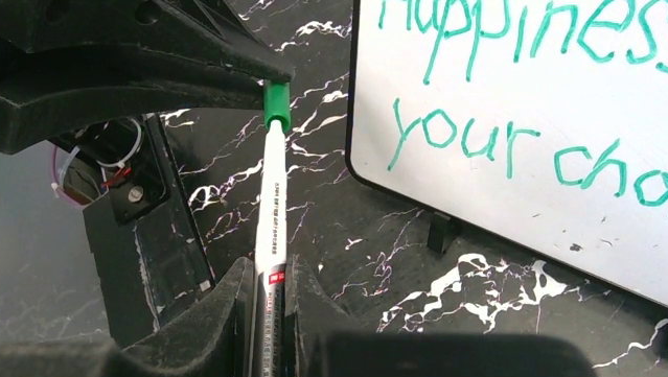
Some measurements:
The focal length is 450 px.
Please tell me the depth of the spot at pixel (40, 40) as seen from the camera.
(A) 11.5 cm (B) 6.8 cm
(A)
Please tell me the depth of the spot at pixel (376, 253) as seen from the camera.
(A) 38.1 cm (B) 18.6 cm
(A)
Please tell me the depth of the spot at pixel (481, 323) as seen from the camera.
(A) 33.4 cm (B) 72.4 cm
(A)
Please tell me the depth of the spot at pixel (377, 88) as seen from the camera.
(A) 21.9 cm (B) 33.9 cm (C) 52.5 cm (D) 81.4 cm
(B)
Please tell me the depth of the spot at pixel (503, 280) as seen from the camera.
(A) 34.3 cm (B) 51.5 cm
(A)
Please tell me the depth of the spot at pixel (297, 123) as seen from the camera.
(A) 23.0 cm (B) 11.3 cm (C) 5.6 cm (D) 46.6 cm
(D)
